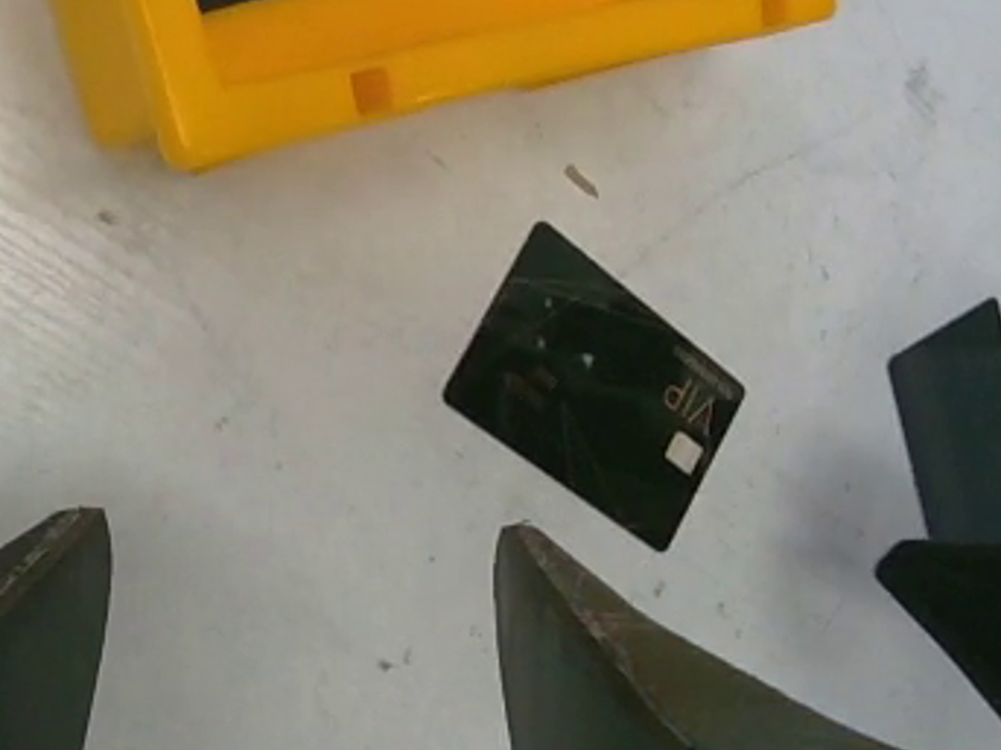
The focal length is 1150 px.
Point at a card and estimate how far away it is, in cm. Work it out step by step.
Pixel: (579, 377)
Edges: (543, 471), (652, 313)
Size in the image = sqrt((652 - 543)**2 + (471 - 313)**2) = 192 px
Actual size ~ 5.3 cm
Depth = focal length * actual size / size in the image = 1150 * 5.3 / 192 = 31.7 cm
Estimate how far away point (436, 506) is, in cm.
28.4
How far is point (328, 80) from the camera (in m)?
0.179
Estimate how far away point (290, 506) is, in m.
0.268
